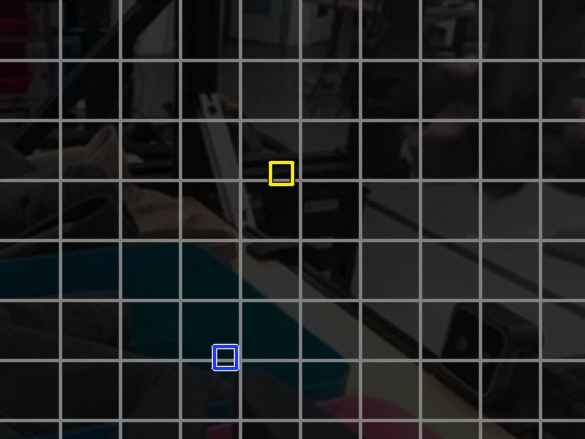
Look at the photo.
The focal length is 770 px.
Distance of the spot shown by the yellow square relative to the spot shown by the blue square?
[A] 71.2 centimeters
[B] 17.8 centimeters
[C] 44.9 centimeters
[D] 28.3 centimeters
[C]
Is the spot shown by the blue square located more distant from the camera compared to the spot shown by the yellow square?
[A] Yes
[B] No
[B]
